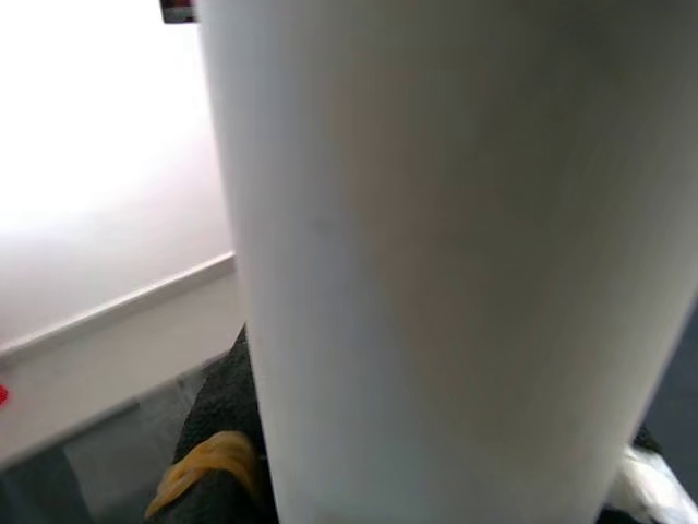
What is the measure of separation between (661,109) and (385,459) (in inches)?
1.93

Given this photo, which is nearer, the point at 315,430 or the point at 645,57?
the point at 645,57

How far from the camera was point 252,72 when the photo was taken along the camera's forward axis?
0.144 feet

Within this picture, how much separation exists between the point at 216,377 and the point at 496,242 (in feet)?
0.165

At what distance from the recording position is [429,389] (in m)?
0.051

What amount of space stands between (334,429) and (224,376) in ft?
0.076

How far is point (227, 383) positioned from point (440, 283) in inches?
1.59

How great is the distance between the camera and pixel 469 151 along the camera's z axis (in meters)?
0.040

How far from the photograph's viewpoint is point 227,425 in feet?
0.211

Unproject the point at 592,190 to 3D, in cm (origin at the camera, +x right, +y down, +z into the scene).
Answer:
(2.2, -0.6, 4.1)

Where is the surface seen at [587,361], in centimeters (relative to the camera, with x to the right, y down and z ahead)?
(2.7, 1.2, 5.0)

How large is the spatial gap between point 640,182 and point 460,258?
0.018 meters

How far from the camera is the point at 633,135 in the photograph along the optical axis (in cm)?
4.0

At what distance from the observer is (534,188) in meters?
0.041

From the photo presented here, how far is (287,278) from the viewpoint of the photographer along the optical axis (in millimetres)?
51

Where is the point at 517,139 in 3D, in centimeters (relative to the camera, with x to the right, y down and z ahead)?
(1.5, -1.1, 3.9)

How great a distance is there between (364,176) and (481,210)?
1.2cm

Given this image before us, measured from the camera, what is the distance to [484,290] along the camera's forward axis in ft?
0.148

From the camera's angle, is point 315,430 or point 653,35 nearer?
point 653,35

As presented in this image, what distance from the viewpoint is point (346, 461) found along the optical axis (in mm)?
58
